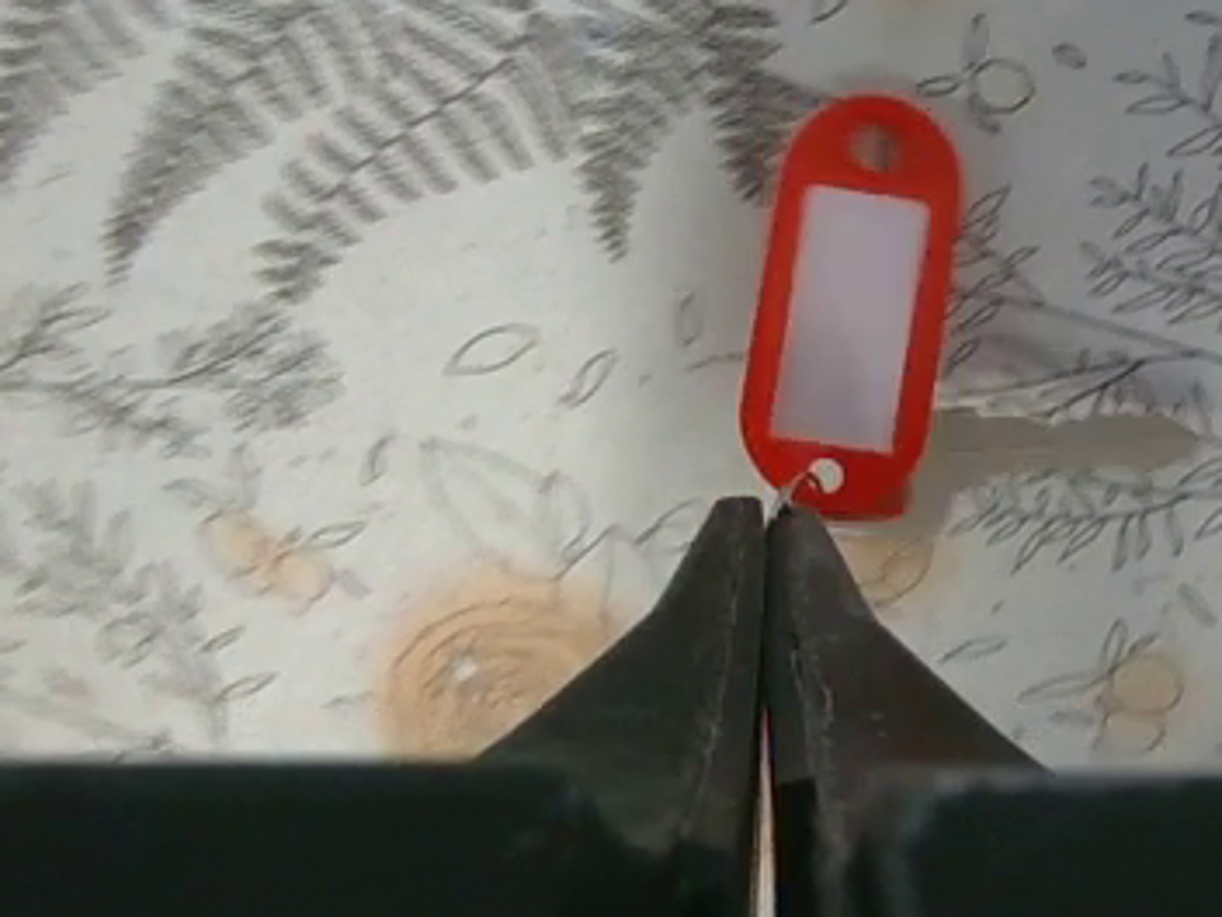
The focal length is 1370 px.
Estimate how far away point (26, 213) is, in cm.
17.5
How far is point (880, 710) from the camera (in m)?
0.09
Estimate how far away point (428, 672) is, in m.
0.20
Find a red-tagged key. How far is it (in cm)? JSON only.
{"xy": [852, 310], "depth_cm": 15.4}
